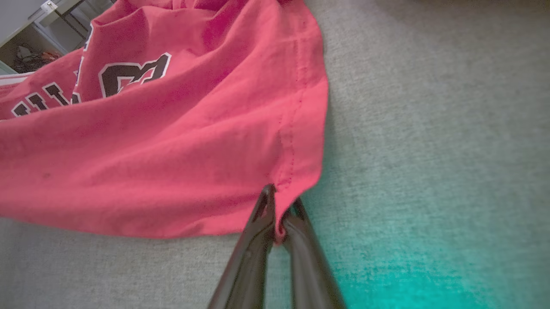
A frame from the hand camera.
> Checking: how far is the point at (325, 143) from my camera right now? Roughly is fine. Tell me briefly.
0.10 metres, roughly.
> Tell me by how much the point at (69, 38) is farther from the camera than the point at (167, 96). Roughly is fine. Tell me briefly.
Close to 1.63 metres.
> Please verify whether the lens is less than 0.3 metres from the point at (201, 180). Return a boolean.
true
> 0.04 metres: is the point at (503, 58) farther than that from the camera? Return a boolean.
true
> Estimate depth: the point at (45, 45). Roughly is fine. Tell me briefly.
1.67 metres, roughly.
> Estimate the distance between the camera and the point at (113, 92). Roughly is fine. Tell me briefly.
About 0.18 metres from the camera.
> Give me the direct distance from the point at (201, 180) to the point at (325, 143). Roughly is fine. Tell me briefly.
Estimated: 0.07 metres.
